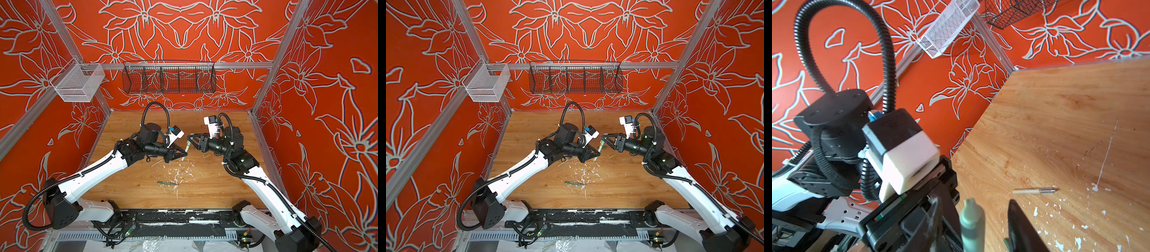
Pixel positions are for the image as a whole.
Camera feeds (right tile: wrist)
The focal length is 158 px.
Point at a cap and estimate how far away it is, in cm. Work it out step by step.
Location: (972, 223)
Opposite edges: (961, 230), (985, 230)
Size in pixels = 985 - 961 = 24 px
True size: about 1.2 cm
Distance = focal length * true size / size in pixels = 158 * 1.2 / 24 = 7.9 cm
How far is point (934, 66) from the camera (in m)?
0.726
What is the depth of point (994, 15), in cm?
68.9
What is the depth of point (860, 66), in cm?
59.8
